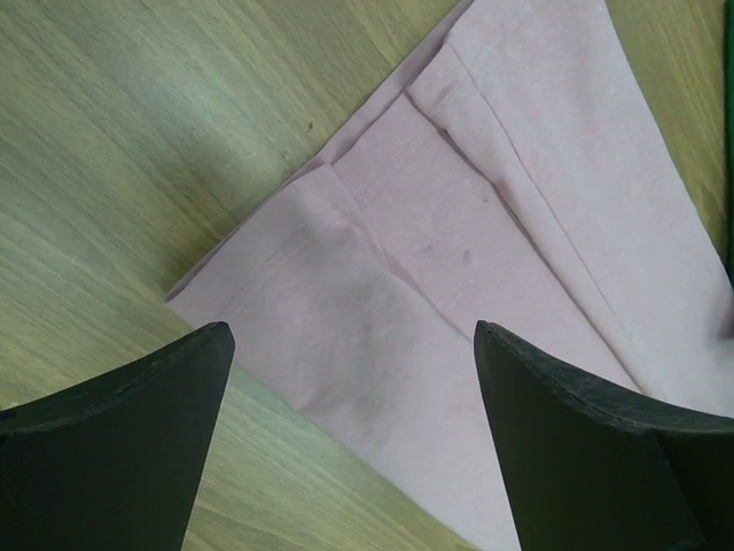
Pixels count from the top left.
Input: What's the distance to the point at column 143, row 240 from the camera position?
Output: 18.9 cm.
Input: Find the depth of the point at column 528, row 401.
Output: 10.1 cm.
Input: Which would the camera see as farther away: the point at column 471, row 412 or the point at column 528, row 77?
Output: The point at column 471, row 412.
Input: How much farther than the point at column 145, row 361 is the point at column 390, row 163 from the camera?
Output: 11.2 cm.
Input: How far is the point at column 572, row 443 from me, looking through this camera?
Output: 7.9 cm.
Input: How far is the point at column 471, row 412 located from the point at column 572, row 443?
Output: 20.4 cm.
